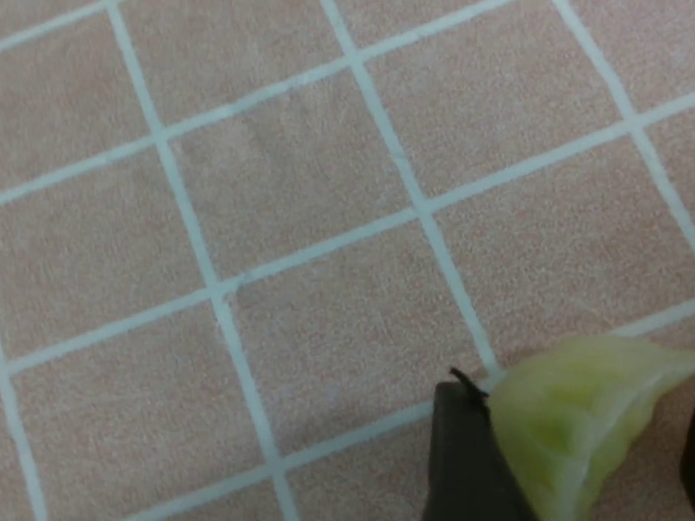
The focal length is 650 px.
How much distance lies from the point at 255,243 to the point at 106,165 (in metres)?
0.04

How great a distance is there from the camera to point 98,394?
14.0 cm

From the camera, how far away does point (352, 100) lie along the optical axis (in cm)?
15.3

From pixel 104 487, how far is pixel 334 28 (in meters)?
0.12

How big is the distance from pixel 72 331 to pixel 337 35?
9.2cm

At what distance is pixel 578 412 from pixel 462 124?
0.230ft

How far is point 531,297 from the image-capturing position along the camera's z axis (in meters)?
0.14

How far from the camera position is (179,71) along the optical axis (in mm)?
159

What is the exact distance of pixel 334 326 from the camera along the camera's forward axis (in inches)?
5.50

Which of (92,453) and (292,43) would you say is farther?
(292,43)

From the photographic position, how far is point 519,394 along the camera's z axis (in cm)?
11.4

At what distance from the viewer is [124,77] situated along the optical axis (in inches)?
6.27

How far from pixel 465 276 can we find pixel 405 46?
0.06 meters

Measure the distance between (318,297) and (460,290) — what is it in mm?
31

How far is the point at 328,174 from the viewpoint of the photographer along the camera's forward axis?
0.15m

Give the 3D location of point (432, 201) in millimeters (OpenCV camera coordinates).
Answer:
(19, -13, 145)

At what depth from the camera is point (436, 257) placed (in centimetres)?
14.2

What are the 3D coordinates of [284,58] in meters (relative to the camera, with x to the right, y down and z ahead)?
(-0.015, -0.048, 0.157)

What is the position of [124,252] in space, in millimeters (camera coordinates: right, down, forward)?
(-51, -2, 148)
